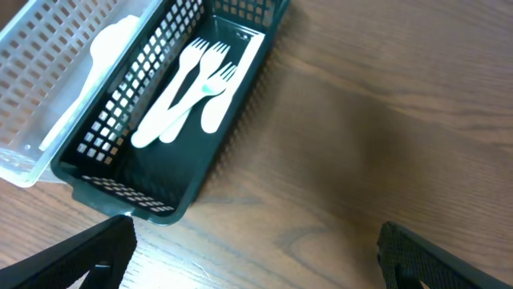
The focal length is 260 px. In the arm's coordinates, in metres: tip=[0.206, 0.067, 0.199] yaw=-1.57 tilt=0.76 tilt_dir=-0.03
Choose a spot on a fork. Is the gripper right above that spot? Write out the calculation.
Fork: pixel (193, 52)
Going straight down, the gripper lands at: (248, 234)
Gap right in the image ≈ -0.079 m
Gap up in the image ≈ 0.229 m
Image right, in the arm's axes = (cos(yaw), sin(yaw)) = (cos(-1.57), sin(-1.57)) = (0.001, -1.000)
Image up, in the arm's axes = (-sin(yaw), cos(yaw)) = (1.000, 0.001)
Move = gap right * image right + gap up * image up = -0.079 * (0.001, -1.000) + 0.229 * (1.000, 0.001) = (0.229, 0.079) m
Target = tip + move = (0.206, 0.067) + (0.229, 0.079) = (0.435, 0.146) m
Length of the move = sqrt(0.229^2 + 0.079^2) = 0.242 m
Lined up (within 0.02 m)? 0.242 >= 0.02, so no
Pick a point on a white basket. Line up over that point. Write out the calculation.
White basket: pixel (50, 32)
Going straight down, the gripper lands at: (248, 234)
Gap right in the image ≈ -0.235 m
Gap up in the image ≈ 0.218 m
Image right, in the arm's axes = (cos(yaw), sin(yaw)) = (cos(-1.57), sin(-1.57)) = (0.001, -1.000)
Image up, in the arm's axes = (-sin(yaw), cos(yaw)) = (1.000, 0.001)
Move = gap right * image right + gap up * image up = -0.235 * (0.001, -1.000) + 0.218 * (1.000, 0.001) = (0.218, 0.235) m
Target = tip + move = (0.206, 0.067) + (0.218, 0.235) = (0.424, 0.302) m
Length of the move = sqrt(0.218^2 + 0.235^2) = 0.321 m
Lined up before the move (within 0.02 m)? 0.321 >= 0.02, so no
